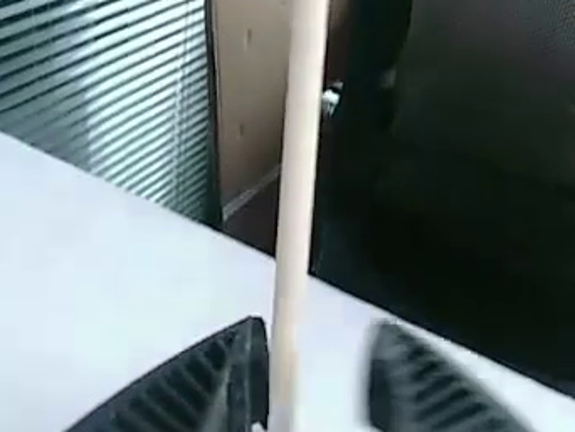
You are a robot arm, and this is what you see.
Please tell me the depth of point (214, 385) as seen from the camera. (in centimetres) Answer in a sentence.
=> Looking through the camera, point (214, 385) is about 11.3 cm away.
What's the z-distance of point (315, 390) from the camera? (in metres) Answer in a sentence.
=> Measured from the camera, point (315, 390) is 0.413 m away.
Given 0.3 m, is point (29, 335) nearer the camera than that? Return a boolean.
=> False
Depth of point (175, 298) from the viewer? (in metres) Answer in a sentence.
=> The distance between the lens and point (175, 298) is 0.464 m.
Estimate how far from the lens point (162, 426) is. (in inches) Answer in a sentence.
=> The camera sees point (162, 426) at a depth of 4.0 in.
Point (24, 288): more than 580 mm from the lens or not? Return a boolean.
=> False
